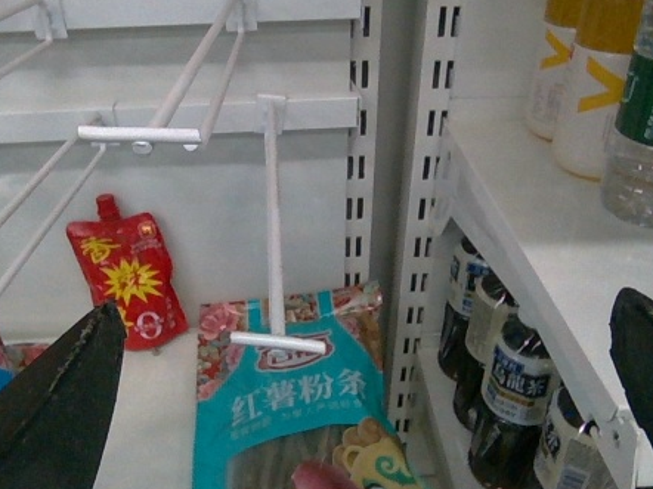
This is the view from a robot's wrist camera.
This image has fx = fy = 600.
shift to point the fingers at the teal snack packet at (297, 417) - left: 0.8 inches, down: 13.8 inches
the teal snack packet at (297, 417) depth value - 19.9 inches
